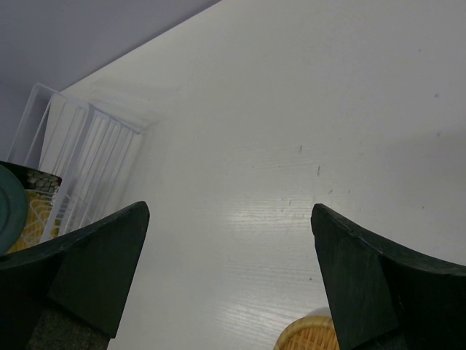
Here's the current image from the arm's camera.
### Sideways move to line up with the woven plate at pixel column 313, row 332, please. Use m.
The off-center distance of the woven plate at pixel column 313, row 332 from the gripper centerline is 0.080 meters to the right.

